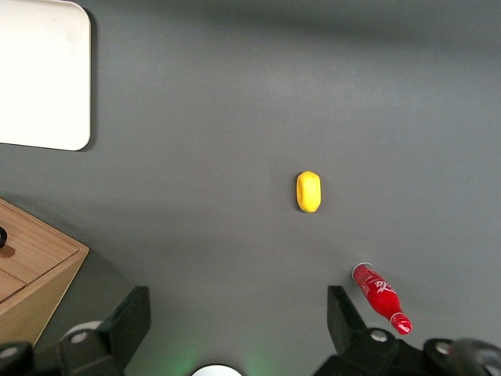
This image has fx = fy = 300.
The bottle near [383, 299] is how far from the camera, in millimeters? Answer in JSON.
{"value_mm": 534}

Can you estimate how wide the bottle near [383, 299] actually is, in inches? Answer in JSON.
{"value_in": 1.9}

